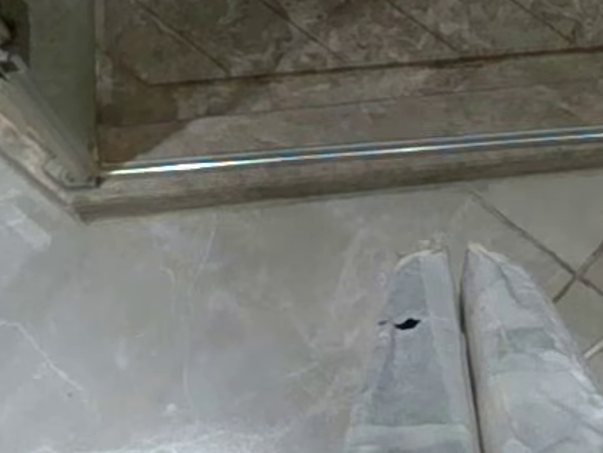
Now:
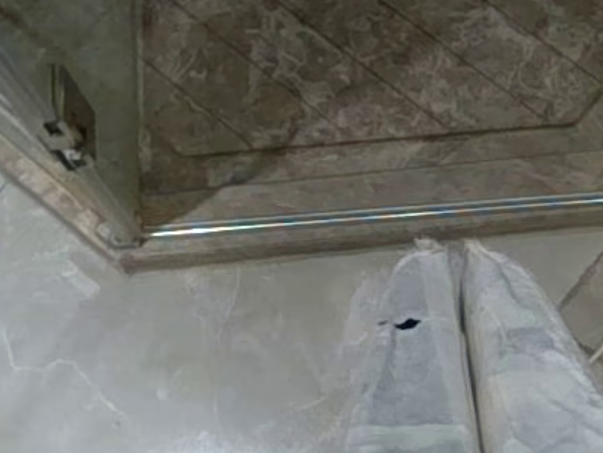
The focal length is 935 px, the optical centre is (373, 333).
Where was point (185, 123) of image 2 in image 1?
[152, 48]
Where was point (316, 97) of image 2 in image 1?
[305, 18]
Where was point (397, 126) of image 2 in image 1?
[400, 49]
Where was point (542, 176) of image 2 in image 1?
[570, 105]
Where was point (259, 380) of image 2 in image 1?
[237, 345]
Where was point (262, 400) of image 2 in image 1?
[240, 369]
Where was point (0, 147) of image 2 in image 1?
out of view
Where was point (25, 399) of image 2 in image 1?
out of view
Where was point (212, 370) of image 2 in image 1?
[181, 334]
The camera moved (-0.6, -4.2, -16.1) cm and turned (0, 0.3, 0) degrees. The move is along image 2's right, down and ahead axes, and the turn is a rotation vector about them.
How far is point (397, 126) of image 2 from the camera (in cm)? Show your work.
Match in image 1: (400, 49)
Lens distortion: small
With the camera's turn undone = (400, 49) rotated by (0, -0.3, 0) degrees = (395, 49)
Disparity in y = 49 - 126 = -77 px
Pixels from centre = 49 - 333 = -284 px
Depth = (focal length * move down - pixels from centre * move ahead) / disparity = (935 * (-4.2) - (-284) * (-16.1)) / (-77) = (-3927 - 4572.4) / (-77) = -8499.4 / (-77) = 110.4 cm
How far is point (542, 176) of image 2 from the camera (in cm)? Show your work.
Match in image 1: (570, 105)
Lens distortion: small
With the camera's turn undone = (570, 105) rotated by (0, -0.3, 0) degrees = (565, 105)
Disparity in y = 105 - 176 = -71 px
Pixels from centre = 105 - 333 = -228 px
Depth = (focal length * move down - pixels from centre * move ahead) / disparity = (935 * (-4.2) - (-228) * (-16.1)) / (-71) = (-3927 - 3670.8) / (-71) = -7597.8 / (-71) = 107.0 cm
